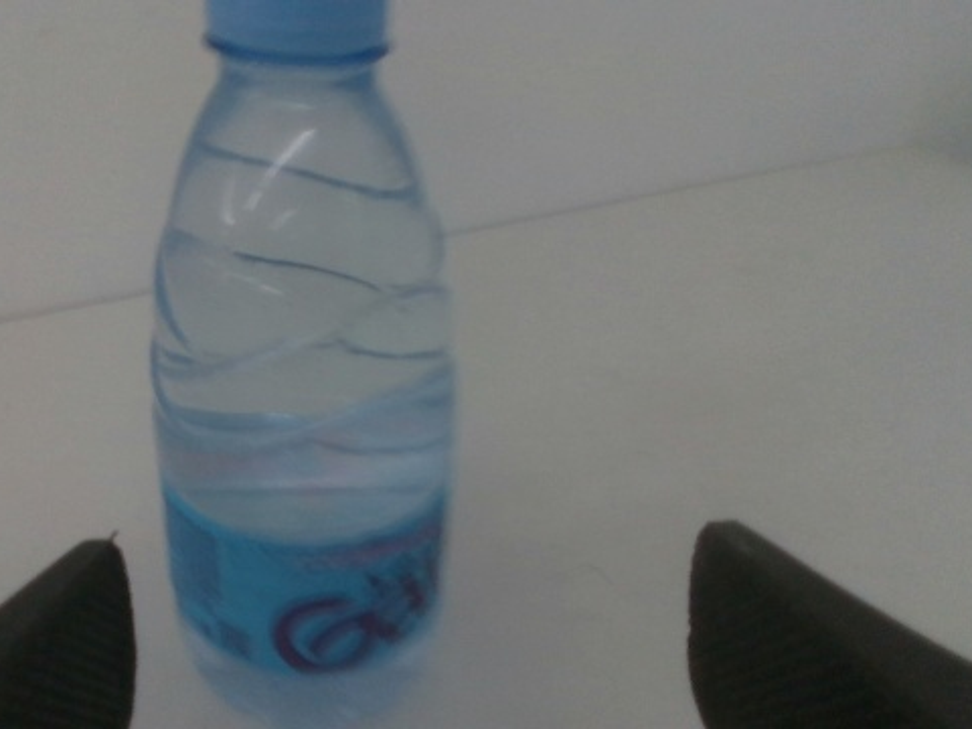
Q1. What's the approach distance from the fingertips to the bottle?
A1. Approx. 0.060 meters

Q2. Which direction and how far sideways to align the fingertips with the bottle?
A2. 0.027 meters to the left

